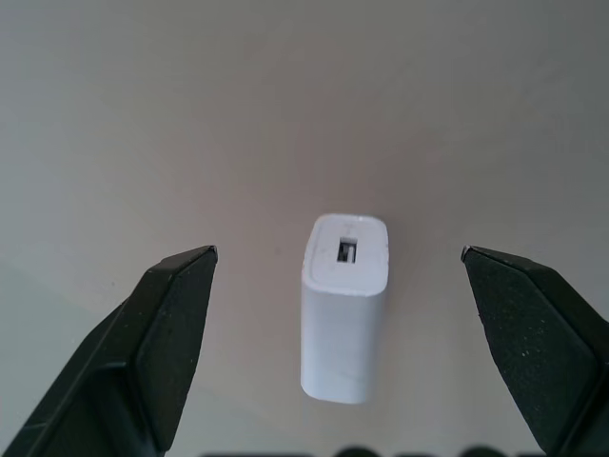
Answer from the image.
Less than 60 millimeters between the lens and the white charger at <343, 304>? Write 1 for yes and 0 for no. 0
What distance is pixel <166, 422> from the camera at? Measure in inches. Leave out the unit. 2.7
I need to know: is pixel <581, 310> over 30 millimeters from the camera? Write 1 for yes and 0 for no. 1
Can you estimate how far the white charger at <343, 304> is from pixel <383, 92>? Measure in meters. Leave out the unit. 0.059
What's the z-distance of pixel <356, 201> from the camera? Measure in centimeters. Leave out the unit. 12.2
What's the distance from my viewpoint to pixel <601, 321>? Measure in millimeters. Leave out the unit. 65
